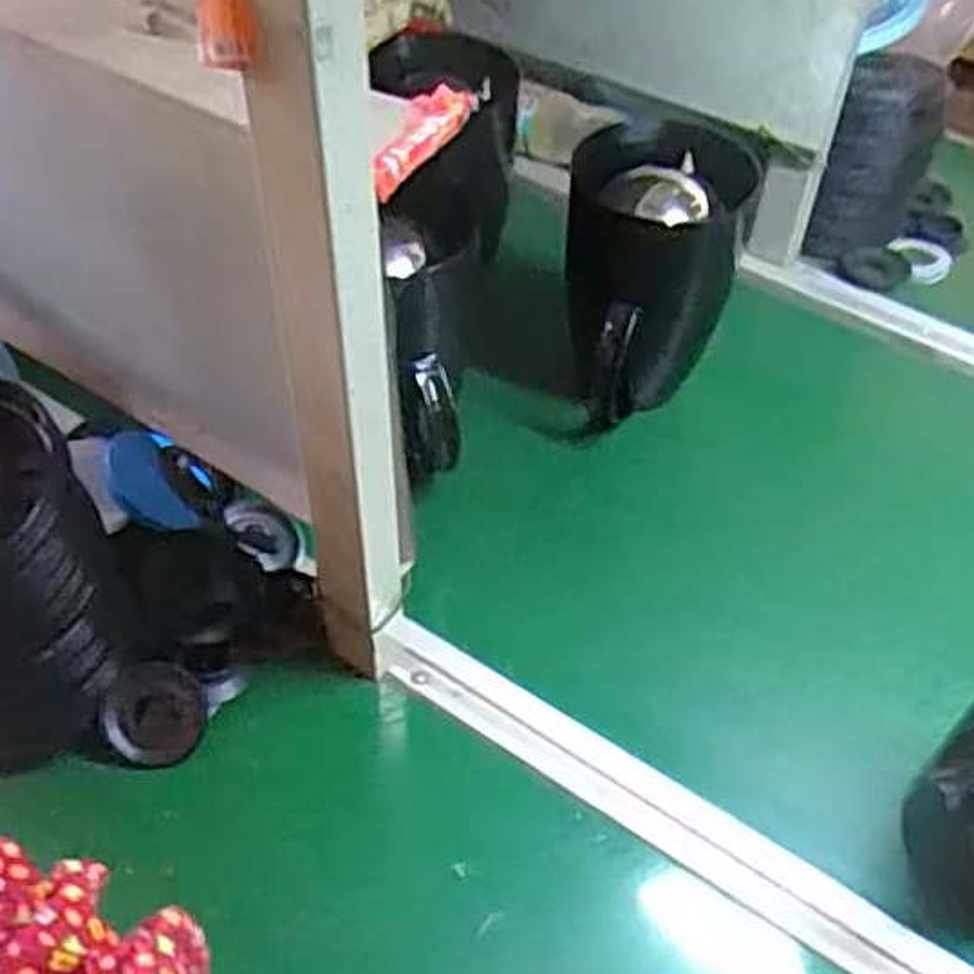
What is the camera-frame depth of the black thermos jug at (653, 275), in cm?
77.9
